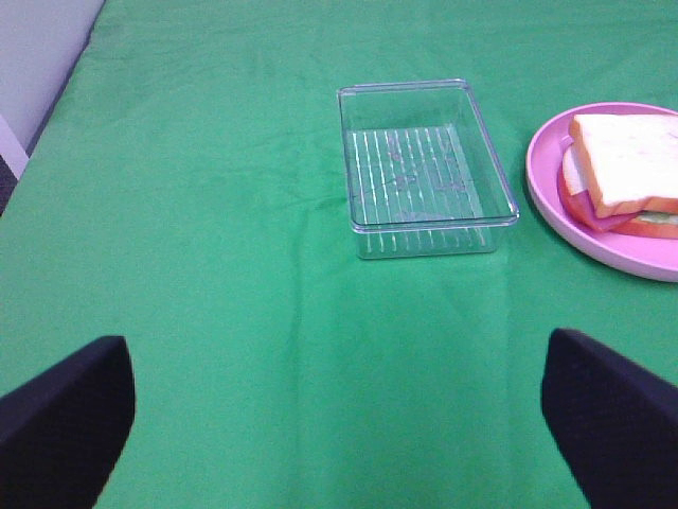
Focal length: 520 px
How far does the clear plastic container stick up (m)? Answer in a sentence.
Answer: The clear plastic container rises 0.047 metres from the tabletop.
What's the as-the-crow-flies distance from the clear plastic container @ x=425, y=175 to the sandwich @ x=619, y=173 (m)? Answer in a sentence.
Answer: In the real scene, the clear plastic container @ x=425, y=175 and the sandwich @ x=619, y=173 are separated by 0.167 metres, point to point.
